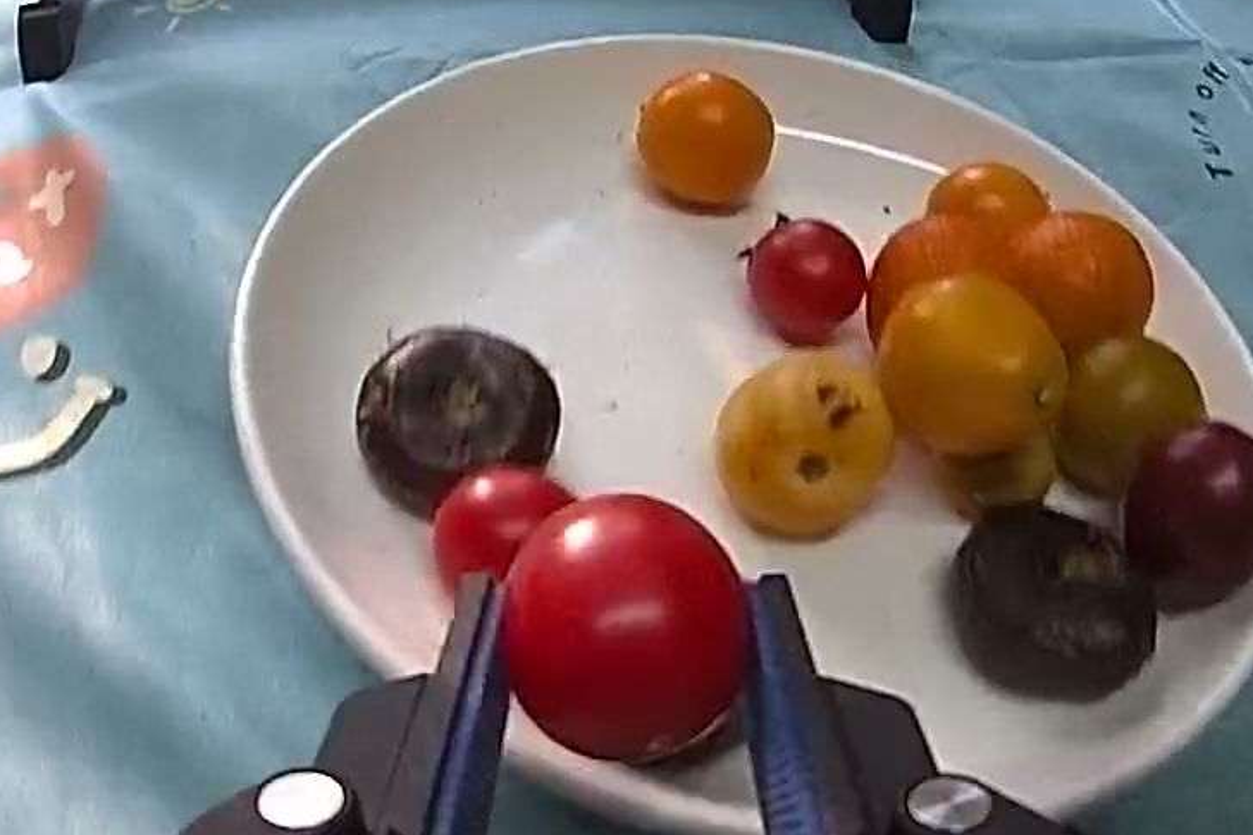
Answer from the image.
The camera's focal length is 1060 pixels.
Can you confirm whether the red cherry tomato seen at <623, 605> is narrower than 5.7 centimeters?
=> Yes.
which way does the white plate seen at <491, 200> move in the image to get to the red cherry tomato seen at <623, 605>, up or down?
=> down
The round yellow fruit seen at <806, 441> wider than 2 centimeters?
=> Yes.
